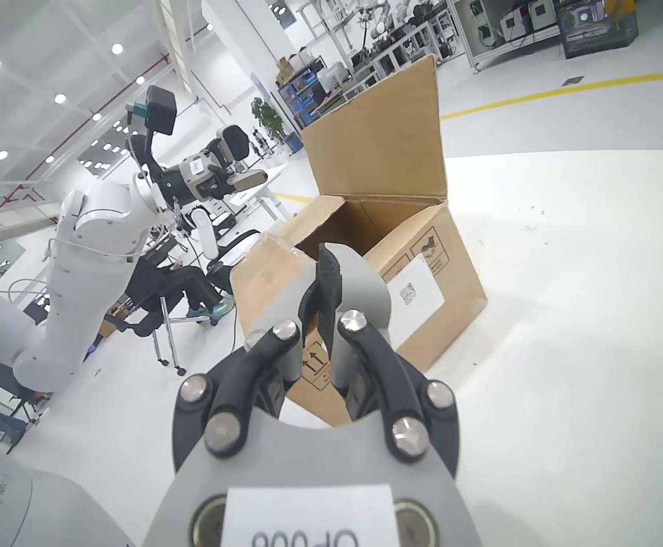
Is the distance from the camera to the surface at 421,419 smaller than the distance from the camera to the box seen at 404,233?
yep
